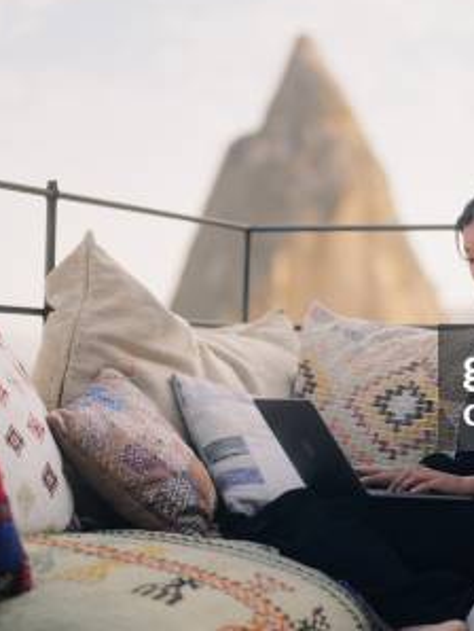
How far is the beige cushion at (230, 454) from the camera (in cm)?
226.0
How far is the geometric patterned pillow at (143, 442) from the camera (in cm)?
204.1
